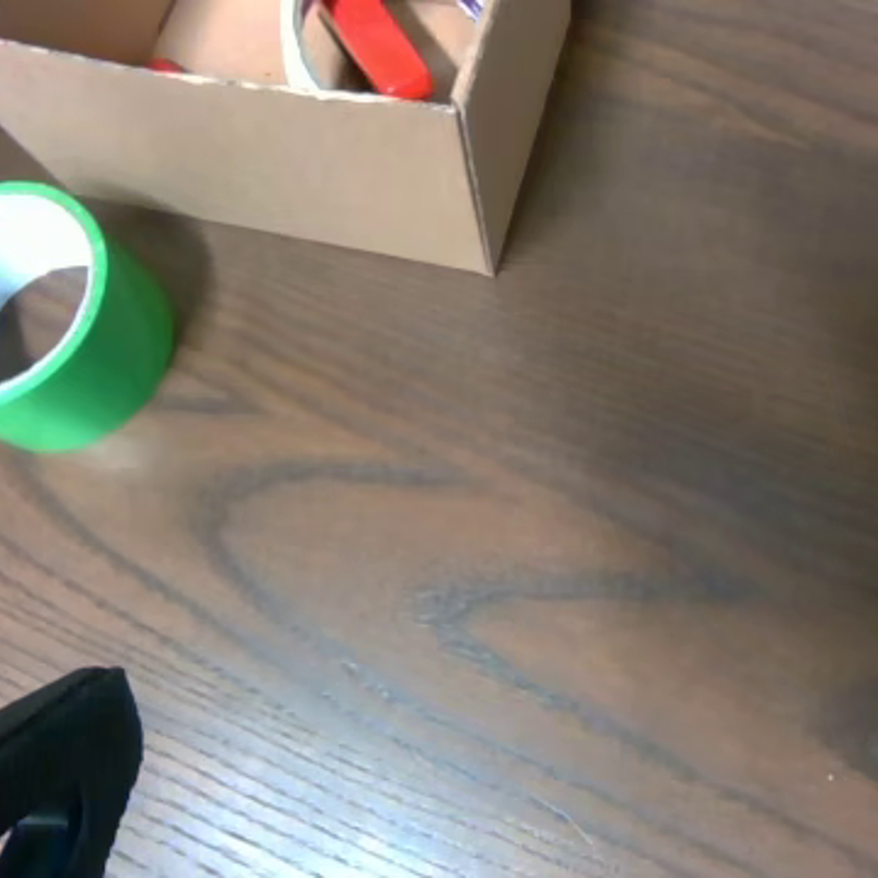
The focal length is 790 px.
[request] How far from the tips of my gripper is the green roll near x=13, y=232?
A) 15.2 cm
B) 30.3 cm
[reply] B)
